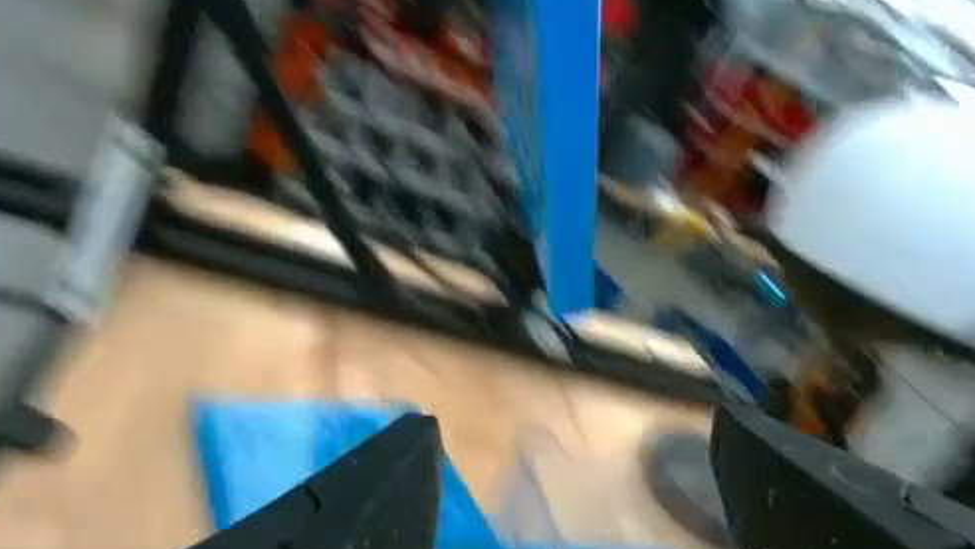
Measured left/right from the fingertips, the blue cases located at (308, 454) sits 14.8 centimetres left.
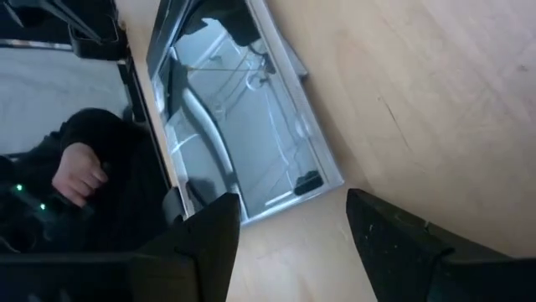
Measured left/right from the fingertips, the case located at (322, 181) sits 1.2 centimetres right.
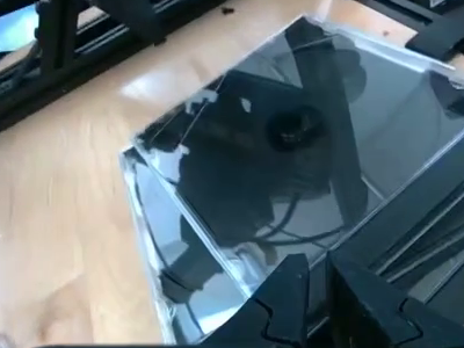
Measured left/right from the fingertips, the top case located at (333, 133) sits 1.6 centimetres right.
